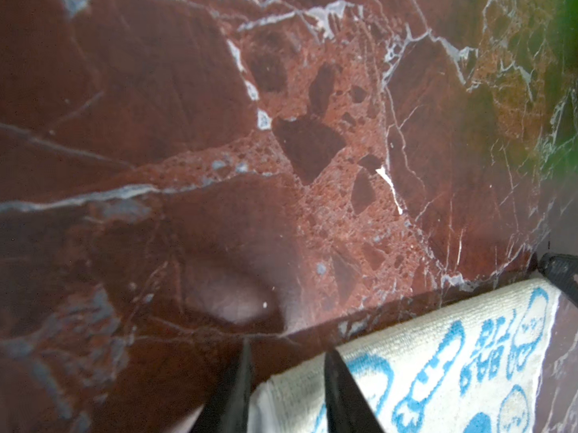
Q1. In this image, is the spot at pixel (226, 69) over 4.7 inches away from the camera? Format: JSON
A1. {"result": false}

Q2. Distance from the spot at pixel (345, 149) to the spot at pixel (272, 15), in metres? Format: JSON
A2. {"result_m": 0.052}

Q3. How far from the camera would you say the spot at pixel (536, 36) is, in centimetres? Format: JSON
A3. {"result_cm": 18.6}

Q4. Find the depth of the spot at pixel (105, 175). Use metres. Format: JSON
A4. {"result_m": 0.072}

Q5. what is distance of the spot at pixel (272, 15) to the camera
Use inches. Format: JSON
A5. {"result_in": 3.6}

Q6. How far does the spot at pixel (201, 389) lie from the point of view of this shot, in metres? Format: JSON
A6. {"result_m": 0.092}

